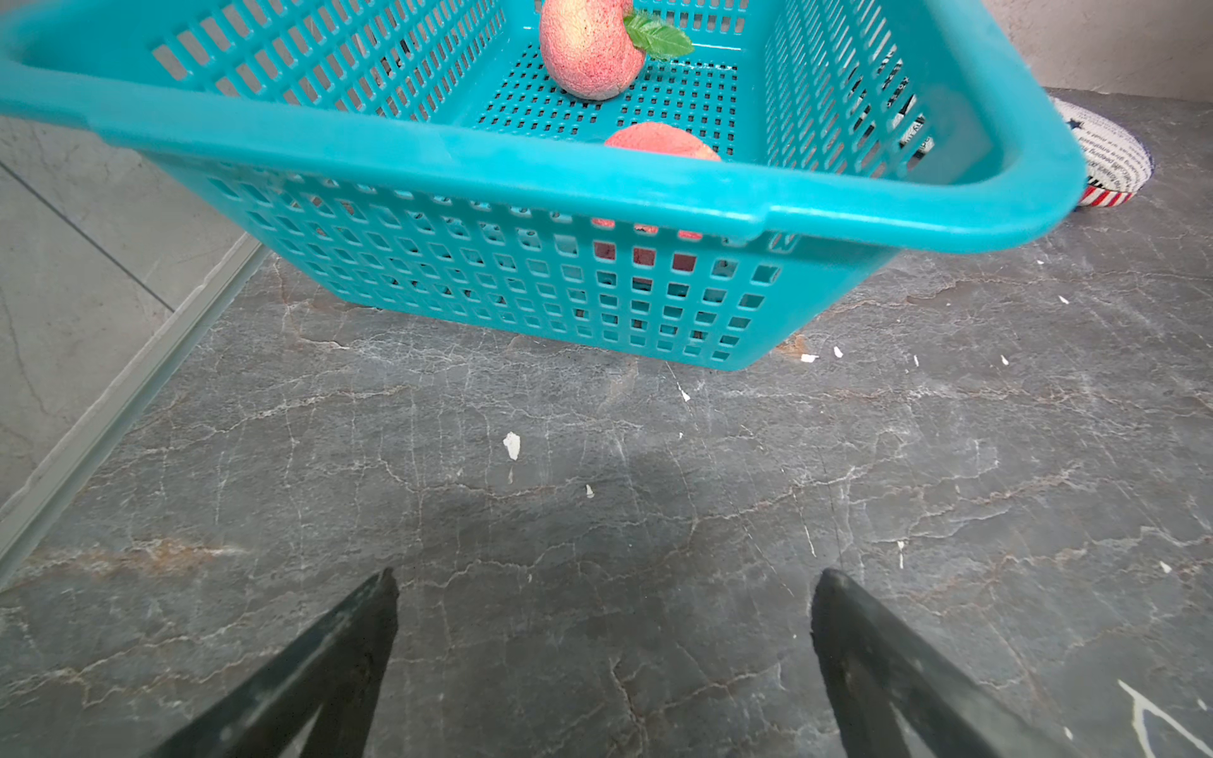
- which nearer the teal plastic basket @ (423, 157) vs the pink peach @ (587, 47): The teal plastic basket
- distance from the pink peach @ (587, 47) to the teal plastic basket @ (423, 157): 22.5 centimeters
